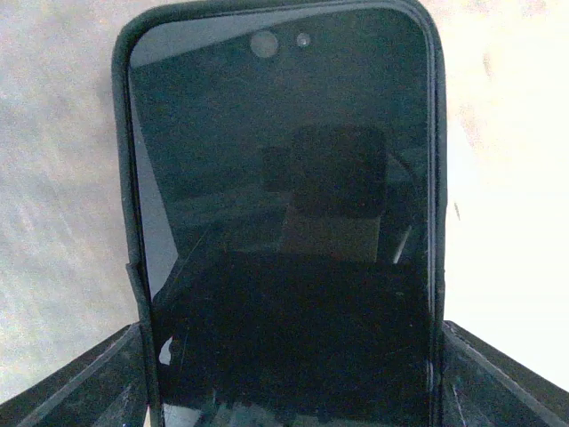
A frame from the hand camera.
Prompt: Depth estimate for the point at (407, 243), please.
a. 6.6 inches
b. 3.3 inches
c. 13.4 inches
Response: b

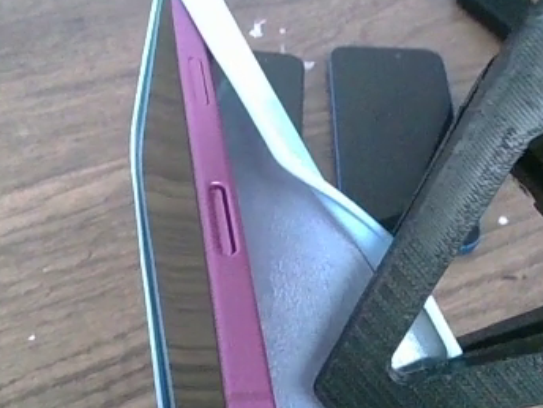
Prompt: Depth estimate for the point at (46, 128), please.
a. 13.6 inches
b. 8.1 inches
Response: a

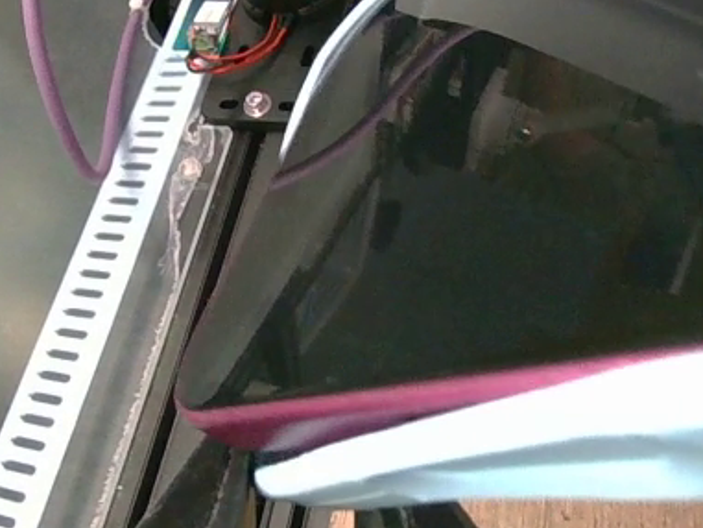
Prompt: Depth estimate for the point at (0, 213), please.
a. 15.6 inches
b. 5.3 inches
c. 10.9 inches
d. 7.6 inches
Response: a

